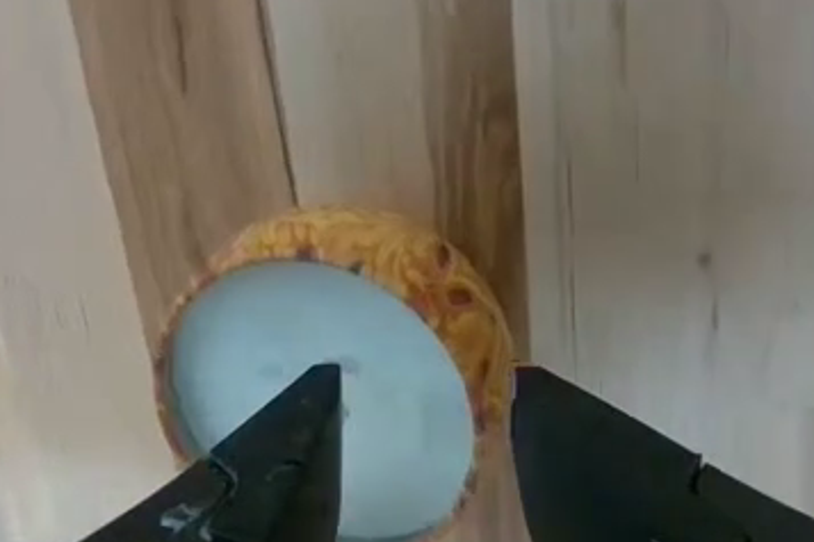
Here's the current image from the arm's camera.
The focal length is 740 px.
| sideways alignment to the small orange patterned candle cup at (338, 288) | left: 13 mm |
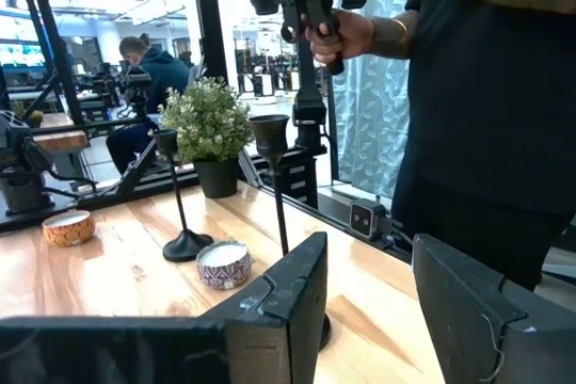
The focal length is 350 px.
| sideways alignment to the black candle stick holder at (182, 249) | left: 232 mm |
